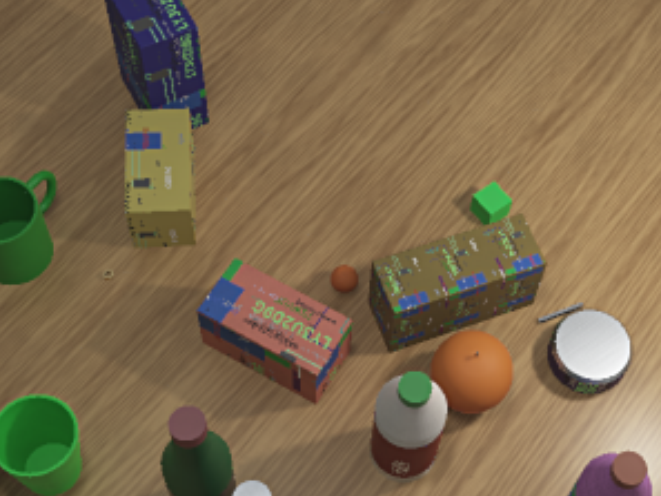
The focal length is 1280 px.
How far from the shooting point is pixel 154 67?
132.3cm

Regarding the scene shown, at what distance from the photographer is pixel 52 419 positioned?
1.228m

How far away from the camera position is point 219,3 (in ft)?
5.028

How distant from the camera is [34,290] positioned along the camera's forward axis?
1.351m

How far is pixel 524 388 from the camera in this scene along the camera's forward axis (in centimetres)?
130.5
